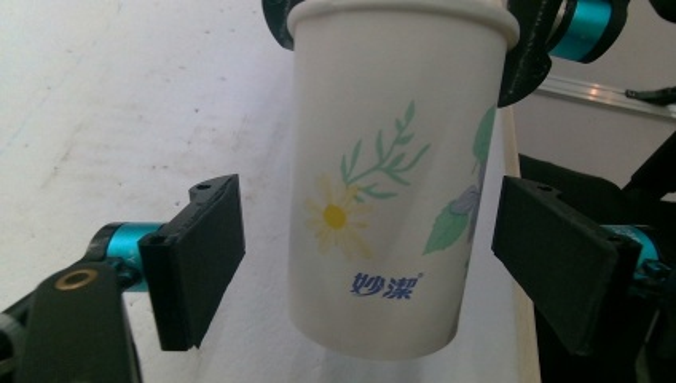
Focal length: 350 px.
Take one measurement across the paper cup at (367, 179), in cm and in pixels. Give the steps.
True size ≈ 4.3 cm
Edge pixels: (294, 179), (482, 179)
Apparent size = 482 - 294 = 188 px
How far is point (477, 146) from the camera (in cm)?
7.4
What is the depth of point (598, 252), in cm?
6.3
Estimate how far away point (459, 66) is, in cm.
6.9
